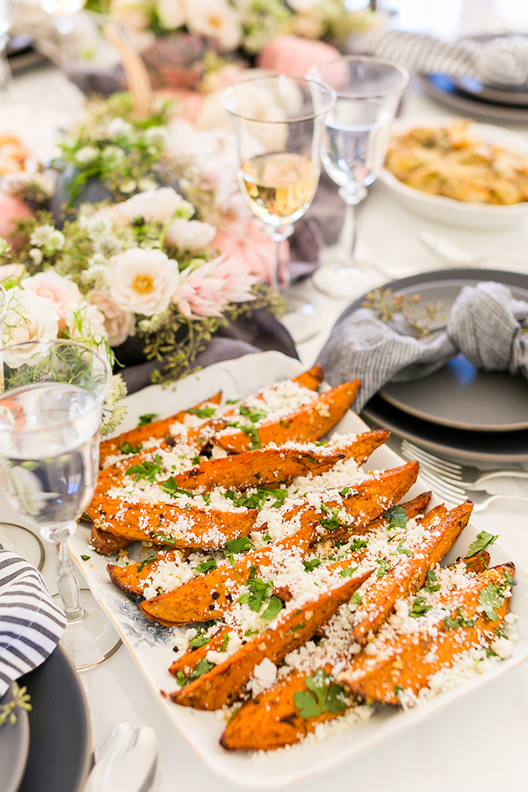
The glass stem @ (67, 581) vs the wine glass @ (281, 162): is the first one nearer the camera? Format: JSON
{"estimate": true}
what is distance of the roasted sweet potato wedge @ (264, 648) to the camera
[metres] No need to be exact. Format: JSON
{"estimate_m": 0.49}
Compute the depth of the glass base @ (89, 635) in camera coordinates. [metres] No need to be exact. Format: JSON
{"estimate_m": 0.56}
